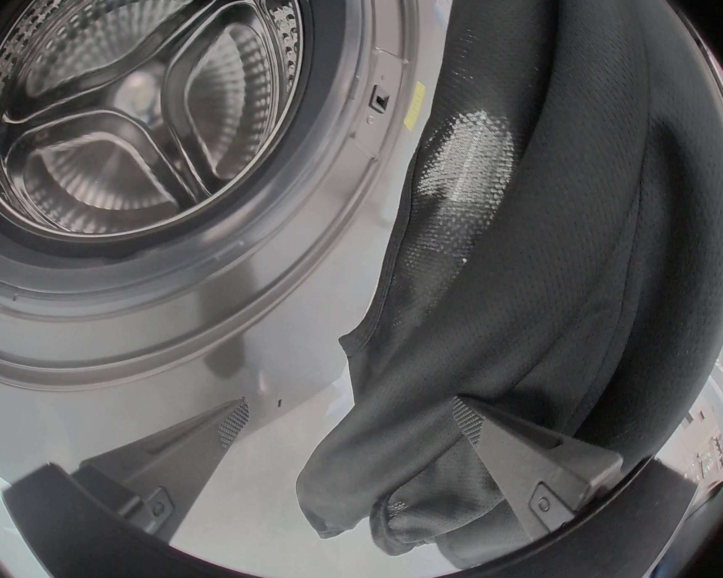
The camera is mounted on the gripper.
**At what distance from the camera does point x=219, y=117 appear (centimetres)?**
It's 28.1 cm away.

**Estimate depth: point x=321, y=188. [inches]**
Somewhere near 6.9 in.

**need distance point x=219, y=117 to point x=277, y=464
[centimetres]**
~60.3 cm

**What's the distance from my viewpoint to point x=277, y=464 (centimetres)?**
The camera is 26.8 cm from point x=277, y=464.

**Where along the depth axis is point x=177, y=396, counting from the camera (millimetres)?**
149 mm, roughly.

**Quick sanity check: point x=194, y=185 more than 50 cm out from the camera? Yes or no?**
no

